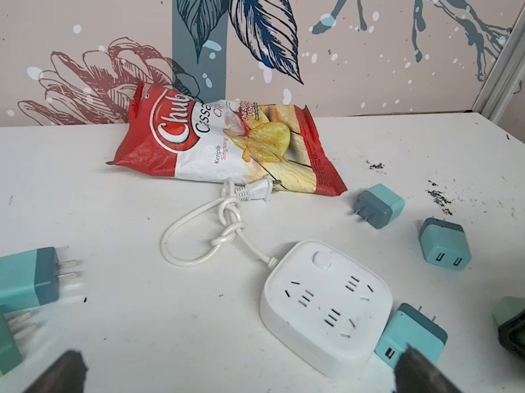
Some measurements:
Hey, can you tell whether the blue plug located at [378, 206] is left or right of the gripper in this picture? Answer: right
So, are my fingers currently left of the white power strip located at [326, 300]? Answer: yep
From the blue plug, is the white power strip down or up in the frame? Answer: down
